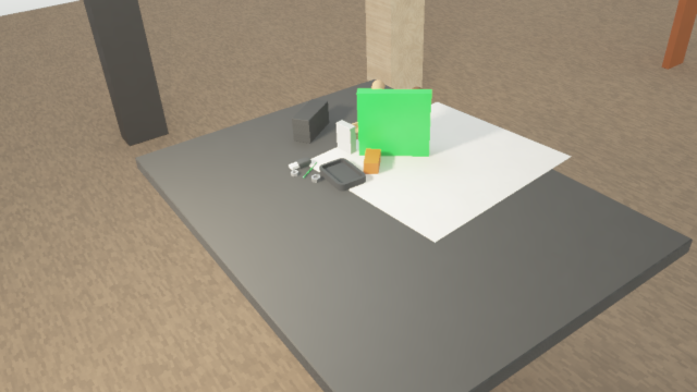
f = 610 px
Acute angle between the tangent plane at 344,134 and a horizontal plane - 90°
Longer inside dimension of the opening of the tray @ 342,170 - 3 in
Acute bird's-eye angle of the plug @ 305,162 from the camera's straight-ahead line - 57°
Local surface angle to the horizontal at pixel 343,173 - 1°
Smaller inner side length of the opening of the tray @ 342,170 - 2 in
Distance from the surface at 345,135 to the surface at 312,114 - 4 in
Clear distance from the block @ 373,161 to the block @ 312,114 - 5 in
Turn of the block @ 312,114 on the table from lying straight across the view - 68°
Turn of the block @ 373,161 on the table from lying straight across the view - 83°
